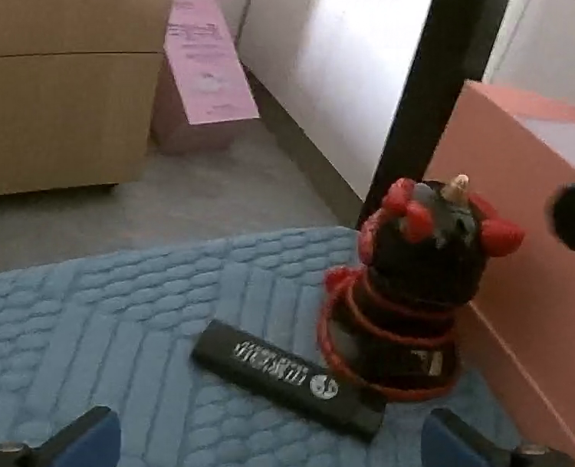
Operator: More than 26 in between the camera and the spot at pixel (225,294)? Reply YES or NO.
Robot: NO
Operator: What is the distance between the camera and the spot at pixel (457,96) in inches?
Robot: 11.9 in
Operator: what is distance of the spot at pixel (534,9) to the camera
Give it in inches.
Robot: 25.4 in
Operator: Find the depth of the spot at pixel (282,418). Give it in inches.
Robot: 9.1 in
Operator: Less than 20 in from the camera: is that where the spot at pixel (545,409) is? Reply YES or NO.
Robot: YES
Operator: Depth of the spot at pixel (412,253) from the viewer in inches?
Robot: 9.1 in
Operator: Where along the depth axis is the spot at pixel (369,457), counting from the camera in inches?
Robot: 8.9 in
